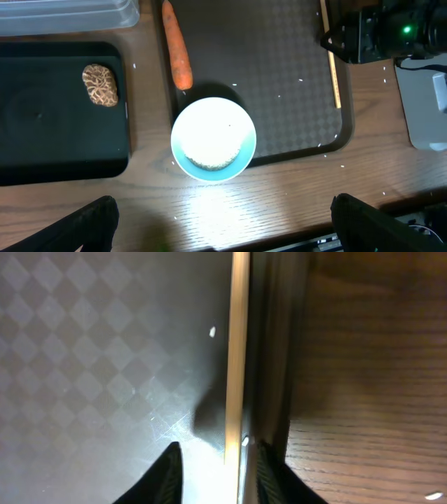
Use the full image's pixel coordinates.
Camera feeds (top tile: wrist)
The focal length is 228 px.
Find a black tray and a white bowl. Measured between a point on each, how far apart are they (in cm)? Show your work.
Black tray: pixel (41, 139), depth ~ 33.2 cm
White bowl: pixel (213, 139), depth ~ 35.6 cm
Difference in the image plane ~ 25.4 cm
Depth difference = 35.6 - 33.2 = 2.4 cm
Total distance = sqrt(difference in the image plane**2 + depth difference**2) = sqrt(25.4**2 + 2.4**2) = 25.5 cm
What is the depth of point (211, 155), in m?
0.355
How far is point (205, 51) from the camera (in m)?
0.358
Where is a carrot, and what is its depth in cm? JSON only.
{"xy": [177, 49], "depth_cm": 33.0}
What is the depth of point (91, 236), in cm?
7.9
